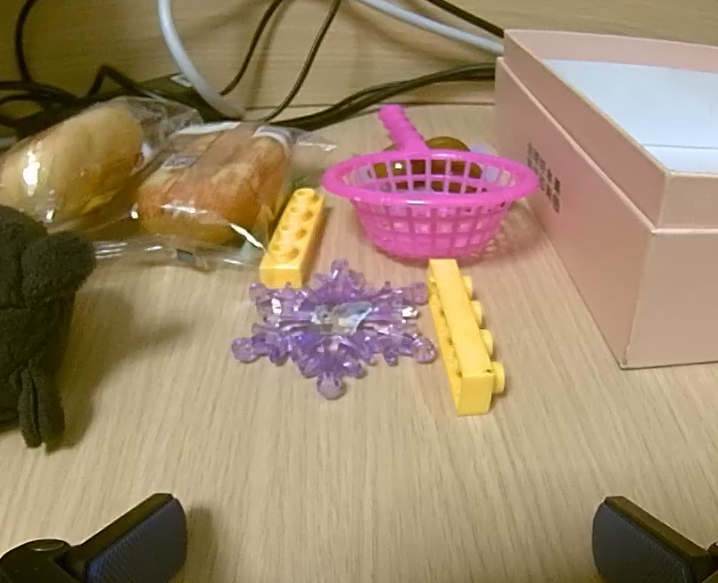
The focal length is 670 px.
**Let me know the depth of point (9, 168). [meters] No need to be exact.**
0.21 m.

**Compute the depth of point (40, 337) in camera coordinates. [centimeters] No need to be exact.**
16 cm.

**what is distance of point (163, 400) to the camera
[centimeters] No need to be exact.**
19 cm.

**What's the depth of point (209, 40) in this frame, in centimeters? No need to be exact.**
39 cm.

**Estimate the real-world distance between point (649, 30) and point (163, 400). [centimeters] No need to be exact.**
35 cm.

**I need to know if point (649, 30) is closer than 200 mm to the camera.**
No.

